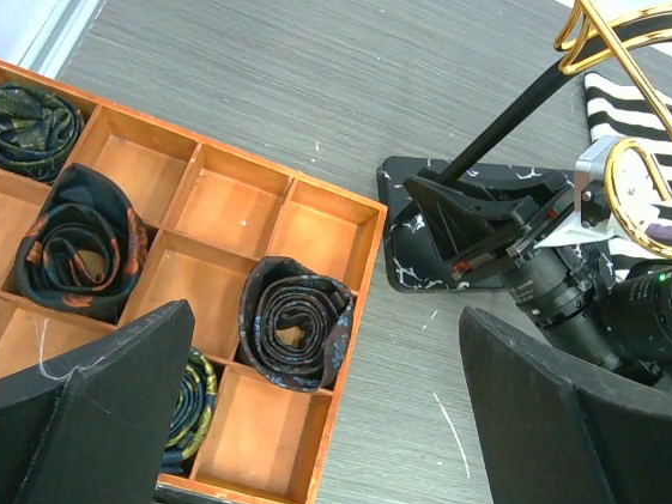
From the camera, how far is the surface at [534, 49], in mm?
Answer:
approx. 618 millimeters
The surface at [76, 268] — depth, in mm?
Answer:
approx. 336 millimeters
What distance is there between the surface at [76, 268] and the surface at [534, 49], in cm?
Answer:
approx. 59.9 centimeters
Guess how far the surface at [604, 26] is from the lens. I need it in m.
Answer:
approx. 0.208 meters
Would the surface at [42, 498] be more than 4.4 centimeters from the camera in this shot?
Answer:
yep
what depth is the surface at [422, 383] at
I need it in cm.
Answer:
approx. 43.1 centimeters
